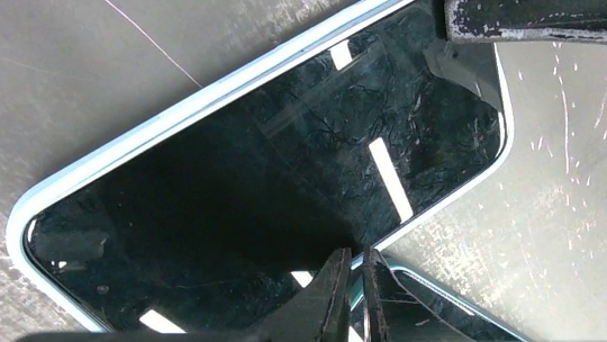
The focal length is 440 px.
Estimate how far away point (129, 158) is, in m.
0.112
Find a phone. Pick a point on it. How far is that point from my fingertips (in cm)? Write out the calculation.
Where the fingertips would meet: pixel (354, 259), depth ≈ 14.9 cm
Phone: pixel (202, 218), depth ≈ 12.6 cm
Forward = object depth − fingertip depth = 12.6 − 14.9 = -2.3 cm
Right of the fingertips ≈ -4.4 cm
Down from the fingertips ≈ -1.5 cm
Straight-line distance = √(forward² + right² + down²) = √((-2.3)² + (-4.4)² + (-1.5)²) = 5.2 cm
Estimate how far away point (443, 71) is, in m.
0.143
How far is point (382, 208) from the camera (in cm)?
15.3
